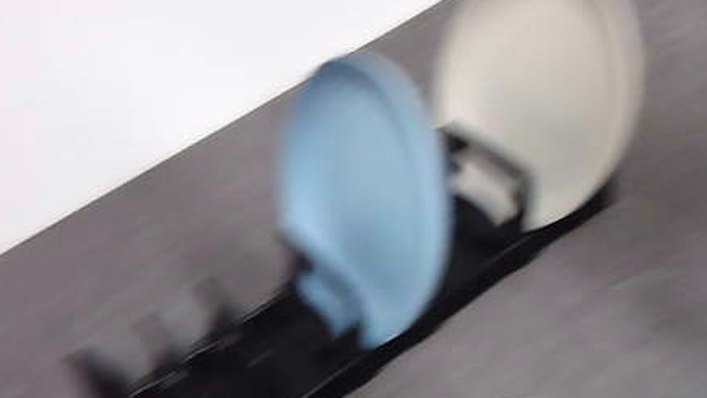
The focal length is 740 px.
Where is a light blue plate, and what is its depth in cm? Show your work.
Location: (363, 189)
Edge pixels: (337, 59), (389, 339)
Apparent span = sqrt((389 - 337)^2 + (339 - 59)^2) = 285 px
True span ≈ 19.7 cm
Distance = focal length * true span / apparent span = 740 * 19.7 / 285 = 51.2 cm
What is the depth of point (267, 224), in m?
0.698
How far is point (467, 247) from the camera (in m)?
0.583
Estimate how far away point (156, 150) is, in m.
0.790
